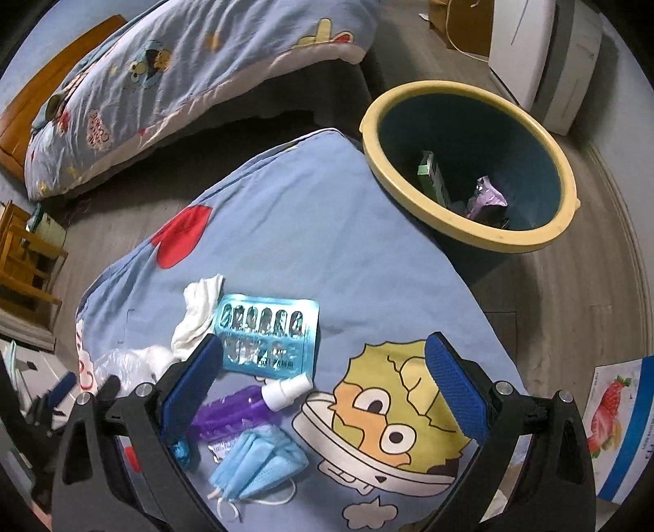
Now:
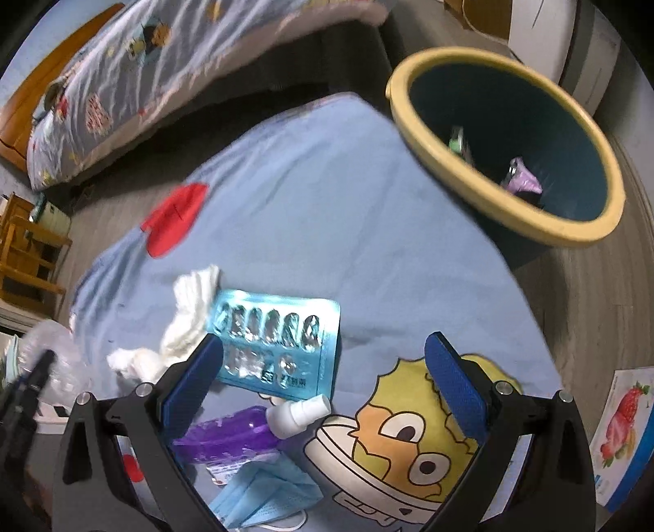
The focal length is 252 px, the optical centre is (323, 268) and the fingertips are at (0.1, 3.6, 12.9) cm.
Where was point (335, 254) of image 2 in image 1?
[315, 264]
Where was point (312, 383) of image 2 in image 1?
[297, 365]
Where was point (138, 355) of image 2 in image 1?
[148, 351]
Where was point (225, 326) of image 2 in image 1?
[227, 322]
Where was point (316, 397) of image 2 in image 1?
[301, 375]
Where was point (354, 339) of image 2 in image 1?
[330, 329]
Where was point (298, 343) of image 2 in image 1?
[287, 333]
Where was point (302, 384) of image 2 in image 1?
[290, 366]
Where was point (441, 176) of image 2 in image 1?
[400, 201]
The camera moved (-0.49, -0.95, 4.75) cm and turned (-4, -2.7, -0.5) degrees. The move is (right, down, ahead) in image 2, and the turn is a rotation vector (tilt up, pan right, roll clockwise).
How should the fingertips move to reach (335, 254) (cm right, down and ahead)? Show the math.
In image 1: (315, 264)
Lens distortion: small
Without the rotation = (315, 264) rotated by (4, 2.7, 0.5) degrees = (327, 246)
Parallax in x = 327 − 335 = -8 px, too small to triangulate
Depth by eye ≈ 17.2 cm
Right of the camera = (x − centre x) × depth / focal length = (335 − 323) × 17.2 / 252 = 0.8 cm
Down from the camera = (y − centre y) × depth / focal length = (254 − 268) × 17.2 / 252 = -1.0 cm
From the fingertips = (right, down, depth) − fingertips = (0.8, -1.0, 17.2) − (0.1, 3.6, 12.9) = (0.7, -4.6, 4.3) cm
Between the fingers? no
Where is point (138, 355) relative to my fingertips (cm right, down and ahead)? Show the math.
In image 1: (148, 351)
Lens distortion: too large to triangulate
Depth by eye ≈ 16.3 cm
Right of the camera ≈ -15.9 cm
Down from the camera ≈ 7.4 cm
From the fingertips = (right, down, depth) − fingertips = (-15.9, 7.4, 16.3) − (0.1, 3.6, 12.9) = (-16.0, 3.8, 3.4) cm
Between the fingers? no
